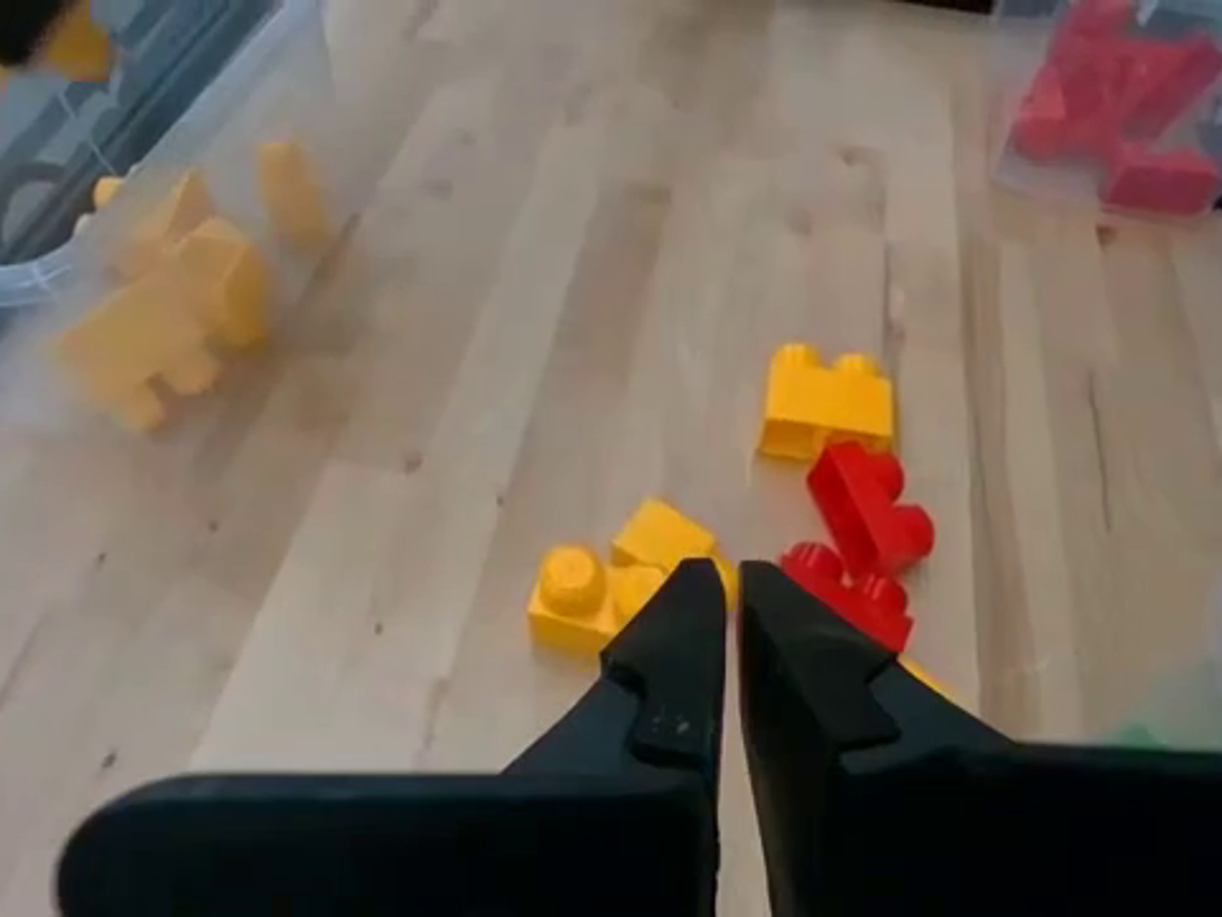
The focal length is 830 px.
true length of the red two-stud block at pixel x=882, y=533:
6.9 cm
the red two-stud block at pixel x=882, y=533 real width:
4.2 cm
